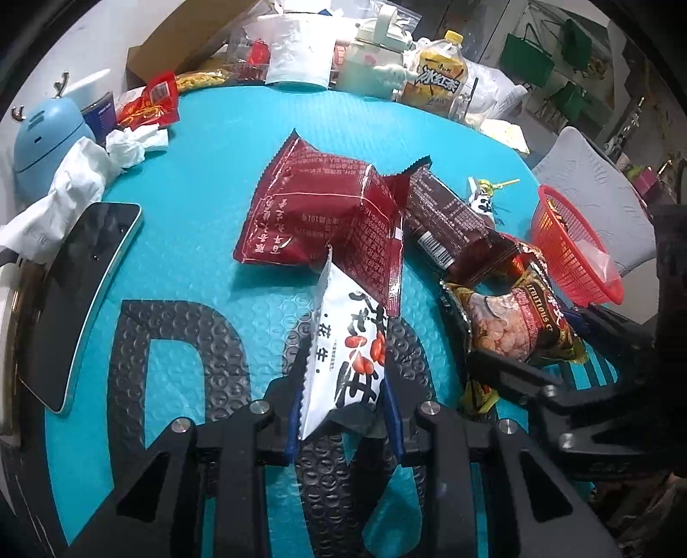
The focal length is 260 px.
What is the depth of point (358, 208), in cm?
12.6
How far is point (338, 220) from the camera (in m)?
0.13
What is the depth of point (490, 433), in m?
0.07
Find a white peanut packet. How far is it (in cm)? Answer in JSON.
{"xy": [344, 372], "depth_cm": 9.3}
